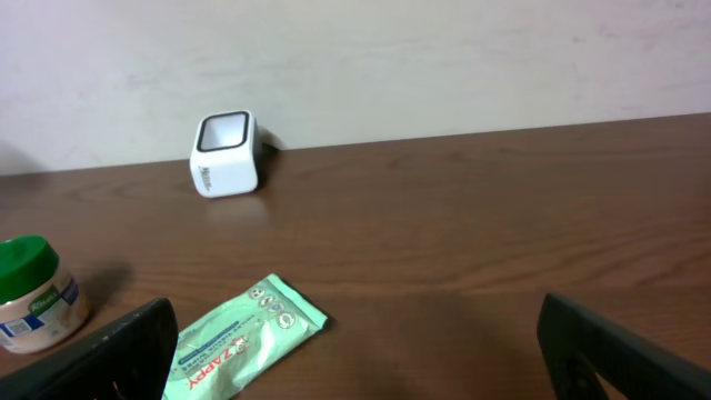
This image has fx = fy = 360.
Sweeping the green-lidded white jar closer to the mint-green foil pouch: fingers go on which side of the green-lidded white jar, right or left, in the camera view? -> left
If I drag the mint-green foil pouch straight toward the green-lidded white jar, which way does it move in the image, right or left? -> left
